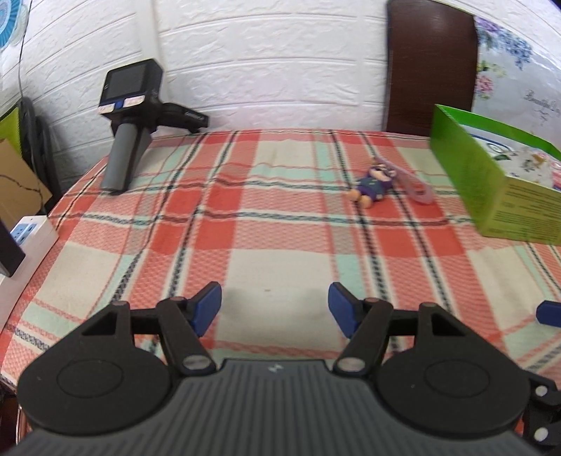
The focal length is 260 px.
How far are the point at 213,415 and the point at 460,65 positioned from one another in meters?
0.51

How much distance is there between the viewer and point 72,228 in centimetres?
23.1

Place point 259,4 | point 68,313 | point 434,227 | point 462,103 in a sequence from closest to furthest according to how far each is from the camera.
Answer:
point 68,313 < point 434,227 < point 259,4 < point 462,103

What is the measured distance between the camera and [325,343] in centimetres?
14.1

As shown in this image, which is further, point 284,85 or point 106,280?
point 284,85

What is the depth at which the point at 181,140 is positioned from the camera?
0.38 meters

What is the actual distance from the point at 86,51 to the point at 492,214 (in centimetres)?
63.7

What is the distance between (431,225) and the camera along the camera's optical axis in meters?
0.21

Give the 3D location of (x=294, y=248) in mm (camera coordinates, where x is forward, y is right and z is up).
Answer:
(198, 16, -17)

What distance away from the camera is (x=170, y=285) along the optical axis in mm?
178

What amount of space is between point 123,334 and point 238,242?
14.1cm

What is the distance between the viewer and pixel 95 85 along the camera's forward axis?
35.5cm

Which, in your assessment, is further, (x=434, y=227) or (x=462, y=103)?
(x=462, y=103)

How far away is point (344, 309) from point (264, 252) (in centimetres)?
9.4

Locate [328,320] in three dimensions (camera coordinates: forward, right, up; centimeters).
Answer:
(15.3, 3.4, -5.8)

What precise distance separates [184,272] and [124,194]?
6.07 inches

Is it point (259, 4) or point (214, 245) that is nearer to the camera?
point (214, 245)

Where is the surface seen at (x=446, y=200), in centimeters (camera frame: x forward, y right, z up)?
(23.4, 18.4, 2.7)

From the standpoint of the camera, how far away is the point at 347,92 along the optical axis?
37.1 cm

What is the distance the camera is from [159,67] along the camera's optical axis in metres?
0.28

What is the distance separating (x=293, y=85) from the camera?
1.216 ft

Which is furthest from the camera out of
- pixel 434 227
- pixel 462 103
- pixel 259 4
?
pixel 462 103

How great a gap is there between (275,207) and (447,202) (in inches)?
7.15
